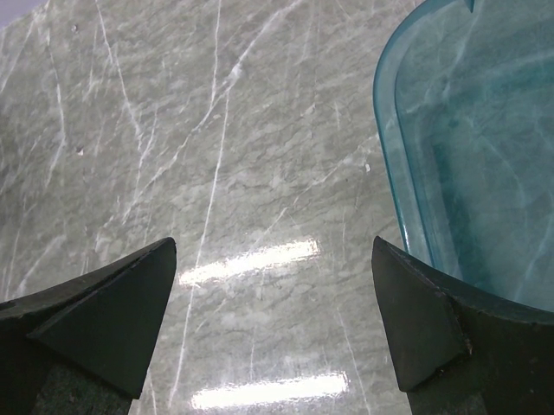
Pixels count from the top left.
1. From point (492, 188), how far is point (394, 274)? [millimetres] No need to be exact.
approx. 199 millimeters
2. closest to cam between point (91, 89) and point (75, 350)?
point (75, 350)
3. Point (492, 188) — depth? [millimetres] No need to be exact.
approx. 266 millimeters
